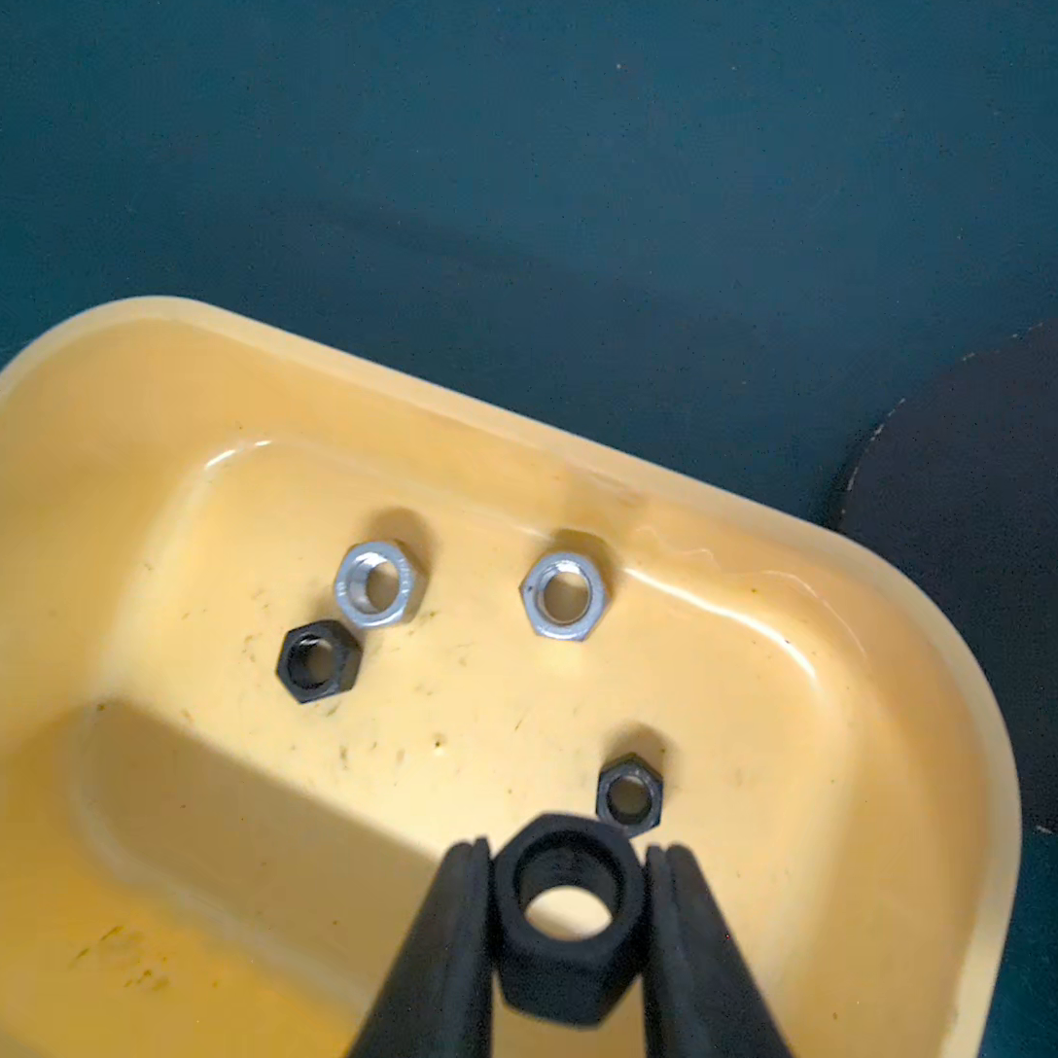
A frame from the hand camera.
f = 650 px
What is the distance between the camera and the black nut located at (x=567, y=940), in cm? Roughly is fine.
8 centimetres
